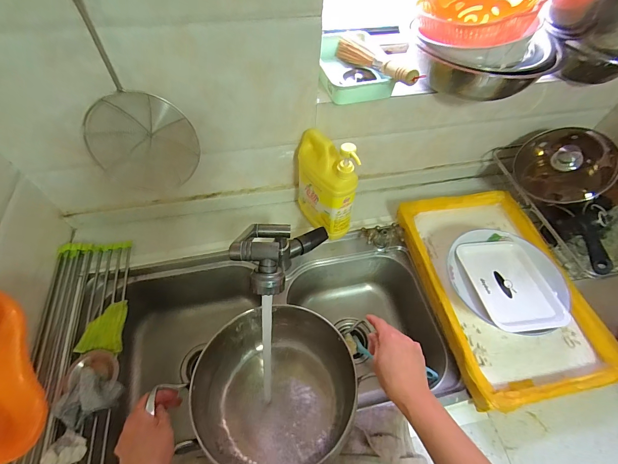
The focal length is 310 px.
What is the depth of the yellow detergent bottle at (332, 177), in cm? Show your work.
Edge pixels: (344, 142), (332, 240)
Actual size parallel to the image plane ≈ 20.5 cm
Size in pixels = √((344 − 332)² + (240 − 142)²) = 99 px
Distance from the camera = focal length × actual size ÷ size in pixels = 310 × 20.5 ÷ 99 = 64.2 cm
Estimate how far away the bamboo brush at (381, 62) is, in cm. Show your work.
Edge pixels: (337, 45), (421, 77)
Actual size parallel to the image plane ≈ 17.4 cm
Size in pixels = √((421 − 337)² + (77 − 45)²) = 90 px
Distance from the camera = focal length × actual size ÷ size in pixels = 310 × 17.4 ÷ 90 = 59.9 cm
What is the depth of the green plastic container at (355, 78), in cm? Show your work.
Edge pixels: (322, 36), (389, 97)
Actual size parallel to the image plane ≈ 18.7 cm
Size in pixels = √((389 − 322)² + (97 − 36)²) = 91 px
Distance from the camera = focal length × actual size ÷ size in pixels = 310 × 18.7 ÷ 91 = 63.7 cm
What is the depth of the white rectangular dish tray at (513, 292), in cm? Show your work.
Edge pixels: (457, 247), (570, 321)
Actual size parallel to the image plane ≈ 26.5 cm
Size in pixels = √((570 − 457)² + (321 − 247)²) = 135 px
Distance from the camera = focal length × actual size ÷ size in pixels = 310 × 26.5 ÷ 135 = 60.9 cm
